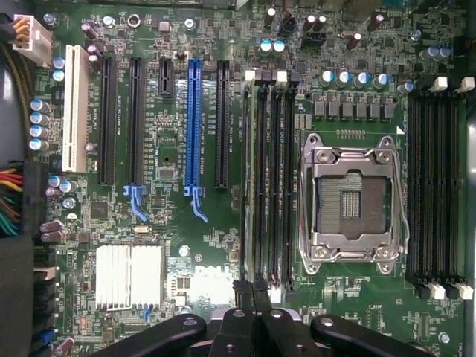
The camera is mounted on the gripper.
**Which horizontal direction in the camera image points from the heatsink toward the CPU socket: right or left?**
right

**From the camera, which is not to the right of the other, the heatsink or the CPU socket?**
the heatsink

